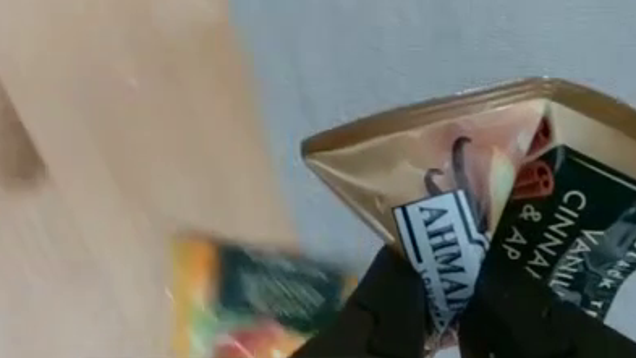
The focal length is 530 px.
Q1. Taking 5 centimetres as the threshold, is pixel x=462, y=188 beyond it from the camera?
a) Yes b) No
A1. a

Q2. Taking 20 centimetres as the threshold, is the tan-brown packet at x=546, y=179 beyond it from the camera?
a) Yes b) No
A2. b

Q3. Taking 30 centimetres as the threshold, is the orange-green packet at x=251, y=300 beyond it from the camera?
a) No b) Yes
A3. a

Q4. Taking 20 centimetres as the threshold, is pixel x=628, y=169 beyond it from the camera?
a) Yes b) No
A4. b

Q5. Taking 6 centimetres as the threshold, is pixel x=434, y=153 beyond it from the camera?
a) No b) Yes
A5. b

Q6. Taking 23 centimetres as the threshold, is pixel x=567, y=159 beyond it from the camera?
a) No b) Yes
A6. a

